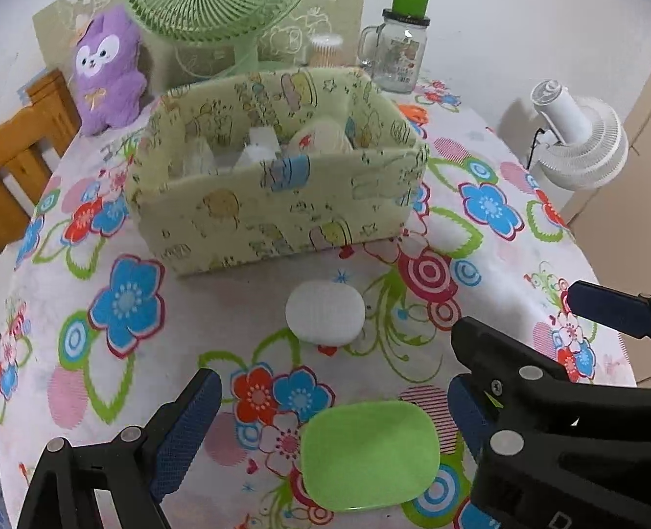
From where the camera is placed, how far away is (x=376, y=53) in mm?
384

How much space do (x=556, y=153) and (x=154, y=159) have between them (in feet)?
2.601

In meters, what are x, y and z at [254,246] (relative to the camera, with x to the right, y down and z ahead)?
(-0.052, -0.013, 0.217)

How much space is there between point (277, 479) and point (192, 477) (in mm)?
60

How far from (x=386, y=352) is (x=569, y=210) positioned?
4.353 ft

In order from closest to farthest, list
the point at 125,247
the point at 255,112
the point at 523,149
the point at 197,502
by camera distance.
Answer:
the point at 197,502 < the point at 125,247 < the point at 255,112 < the point at 523,149

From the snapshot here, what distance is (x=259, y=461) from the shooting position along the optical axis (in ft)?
0.528

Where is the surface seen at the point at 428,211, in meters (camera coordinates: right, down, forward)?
(0.100, -0.054, 0.281)

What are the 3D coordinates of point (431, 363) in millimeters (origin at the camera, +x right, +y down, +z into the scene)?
(78, 72, 201)

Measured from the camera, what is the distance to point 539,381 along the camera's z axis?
0.058m

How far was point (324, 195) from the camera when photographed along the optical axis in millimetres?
187

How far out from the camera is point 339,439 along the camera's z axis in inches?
6.50

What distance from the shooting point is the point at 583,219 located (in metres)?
0.925

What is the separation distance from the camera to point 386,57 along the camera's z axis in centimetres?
37.5

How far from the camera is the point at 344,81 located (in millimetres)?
262

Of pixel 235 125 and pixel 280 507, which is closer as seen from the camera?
pixel 280 507

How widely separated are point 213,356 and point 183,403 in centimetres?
12.1

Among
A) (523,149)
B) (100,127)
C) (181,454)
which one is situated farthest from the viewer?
(523,149)

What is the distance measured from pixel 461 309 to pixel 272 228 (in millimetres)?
161

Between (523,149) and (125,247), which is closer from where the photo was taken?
(125,247)

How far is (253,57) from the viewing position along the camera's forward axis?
1.175 ft

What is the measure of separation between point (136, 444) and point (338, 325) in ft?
0.496

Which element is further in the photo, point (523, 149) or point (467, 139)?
point (523, 149)
